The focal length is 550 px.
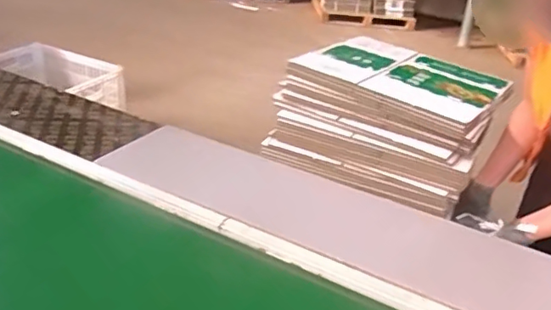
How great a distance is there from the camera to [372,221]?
1123 millimetres

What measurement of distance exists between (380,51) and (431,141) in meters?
0.311

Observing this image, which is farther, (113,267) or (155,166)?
(155,166)

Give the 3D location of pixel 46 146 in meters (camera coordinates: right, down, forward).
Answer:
(-0.474, -0.018, 1.141)

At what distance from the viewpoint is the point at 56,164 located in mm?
1122

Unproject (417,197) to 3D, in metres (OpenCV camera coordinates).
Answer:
(0.280, 0.084, 1.095)

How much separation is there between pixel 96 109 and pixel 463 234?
33.32 inches

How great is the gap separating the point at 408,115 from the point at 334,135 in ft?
0.508

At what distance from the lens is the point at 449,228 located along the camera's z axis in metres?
1.082

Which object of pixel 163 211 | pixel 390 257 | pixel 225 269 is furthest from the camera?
pixel 390 257

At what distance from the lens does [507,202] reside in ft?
3.825

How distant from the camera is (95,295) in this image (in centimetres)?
93.9

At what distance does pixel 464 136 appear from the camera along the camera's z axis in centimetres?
104.7

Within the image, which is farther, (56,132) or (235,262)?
(56,132)

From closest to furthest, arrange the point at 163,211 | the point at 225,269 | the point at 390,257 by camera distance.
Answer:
the point at 225,269 < the point at 163,211 < the point at 390,257

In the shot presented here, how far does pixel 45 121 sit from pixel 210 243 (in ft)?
1.755

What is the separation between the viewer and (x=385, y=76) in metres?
1.171

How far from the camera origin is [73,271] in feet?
3.238

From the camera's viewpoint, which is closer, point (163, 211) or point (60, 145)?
point (163, 211)

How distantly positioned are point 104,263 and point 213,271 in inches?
8.39

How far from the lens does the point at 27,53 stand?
1612 mm

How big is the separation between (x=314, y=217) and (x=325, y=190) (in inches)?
2.43

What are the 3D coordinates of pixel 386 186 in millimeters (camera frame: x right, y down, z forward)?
(222, 63, 1109)
